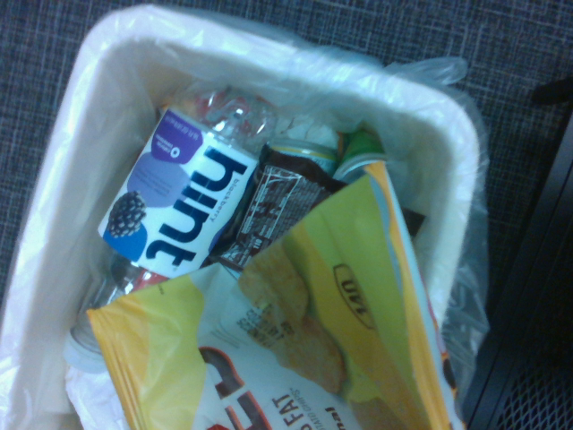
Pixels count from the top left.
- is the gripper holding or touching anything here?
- no gripper visible, so can't tell
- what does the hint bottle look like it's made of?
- clear plastic
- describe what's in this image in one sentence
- A lined white trash bin on dark carpet, seen from above, holding a hint water bottle, a yellow and white snack bag, a dark wrapper and what look like a couple of cans.
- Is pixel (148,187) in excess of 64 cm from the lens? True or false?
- False
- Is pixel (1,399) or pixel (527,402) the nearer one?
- Pixel (1,399)
